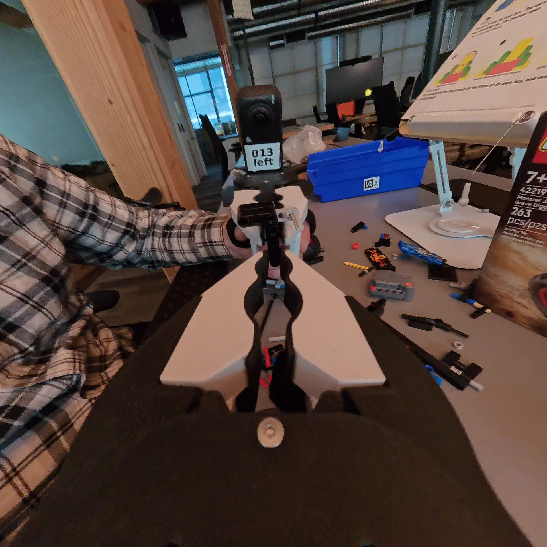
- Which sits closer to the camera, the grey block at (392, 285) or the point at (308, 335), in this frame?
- the point at (308, 335)
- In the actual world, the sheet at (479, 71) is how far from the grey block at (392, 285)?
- 33.2 centimeters
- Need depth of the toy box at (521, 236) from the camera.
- 20.9 centimeters
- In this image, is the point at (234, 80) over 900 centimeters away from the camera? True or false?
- false
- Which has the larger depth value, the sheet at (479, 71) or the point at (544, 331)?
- the sheet at (479, 71)
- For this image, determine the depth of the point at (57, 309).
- 27.2 centimeters
